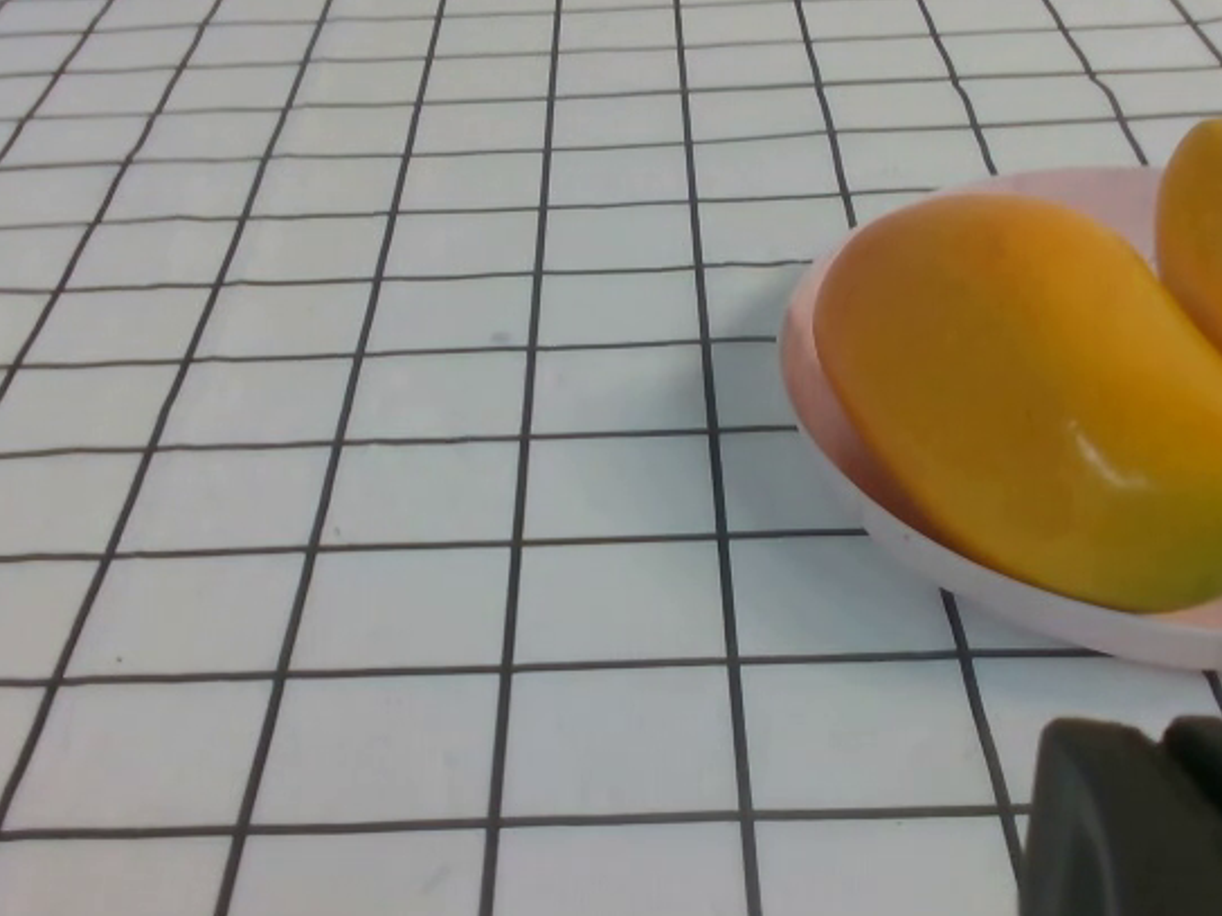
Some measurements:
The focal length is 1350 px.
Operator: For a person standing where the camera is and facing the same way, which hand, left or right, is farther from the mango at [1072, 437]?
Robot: Left
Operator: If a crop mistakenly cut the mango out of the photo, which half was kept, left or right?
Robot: Left
